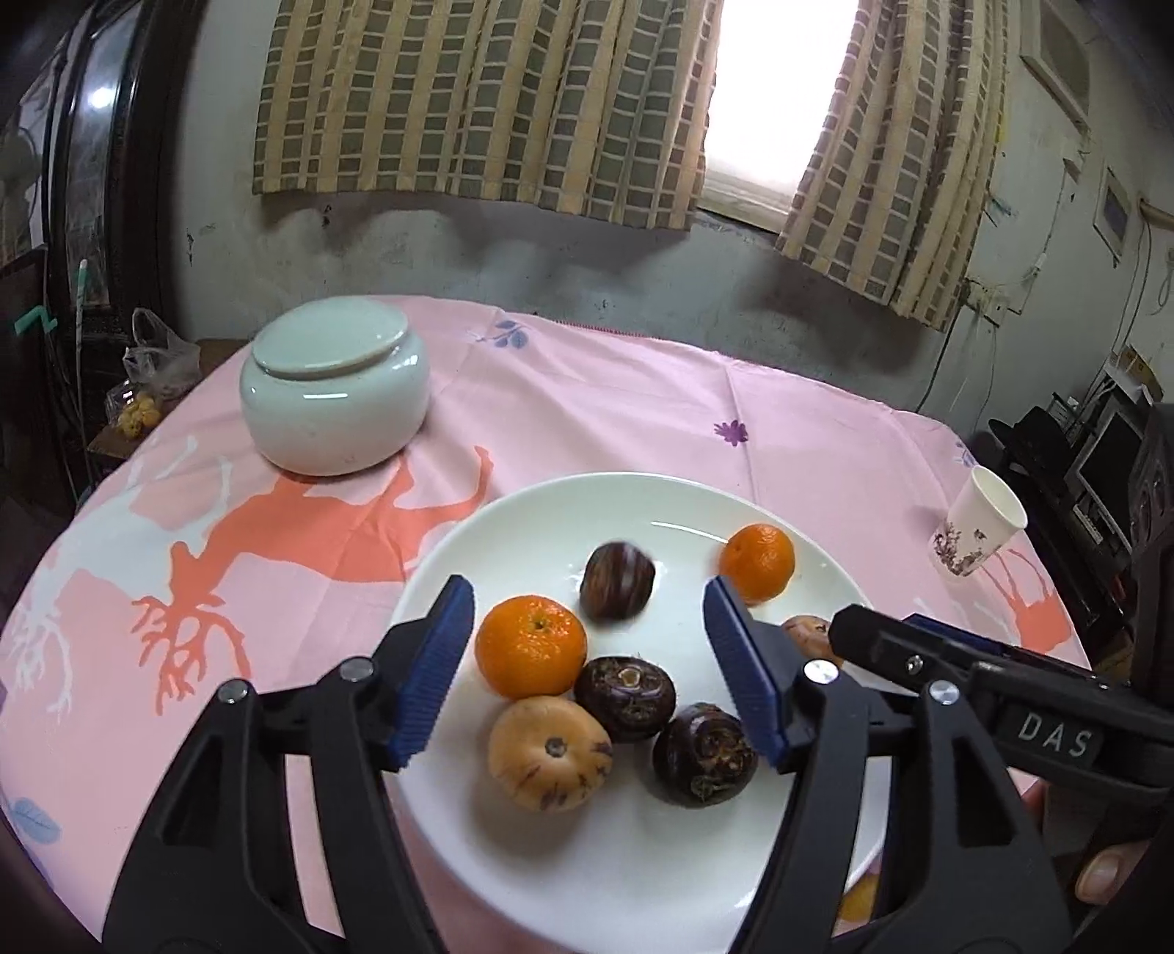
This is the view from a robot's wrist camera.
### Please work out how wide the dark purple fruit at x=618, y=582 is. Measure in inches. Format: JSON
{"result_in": 1.3}

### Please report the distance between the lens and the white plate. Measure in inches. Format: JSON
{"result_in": 8.0}

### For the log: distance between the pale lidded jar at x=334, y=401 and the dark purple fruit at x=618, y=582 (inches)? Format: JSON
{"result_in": 7.2}

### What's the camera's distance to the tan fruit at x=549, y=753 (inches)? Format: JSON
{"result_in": 5.2}

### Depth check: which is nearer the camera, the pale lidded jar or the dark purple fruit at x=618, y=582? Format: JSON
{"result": "dark purple fruit"}

